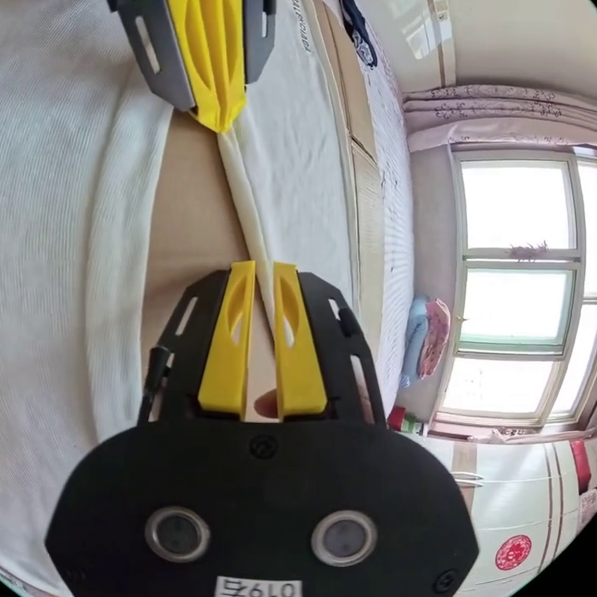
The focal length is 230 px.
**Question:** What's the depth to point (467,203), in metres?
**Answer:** roughly 2.38 m

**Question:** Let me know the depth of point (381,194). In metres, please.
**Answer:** roughly 0.86 m

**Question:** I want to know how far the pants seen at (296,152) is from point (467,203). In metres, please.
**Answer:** roughly 3.11 m

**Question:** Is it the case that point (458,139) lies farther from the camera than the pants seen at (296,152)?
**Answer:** yes

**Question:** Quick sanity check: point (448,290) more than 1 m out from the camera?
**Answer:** yes

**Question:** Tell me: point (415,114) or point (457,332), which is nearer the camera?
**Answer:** point (415,114)

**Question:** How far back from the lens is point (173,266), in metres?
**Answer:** roughly 0.19 m

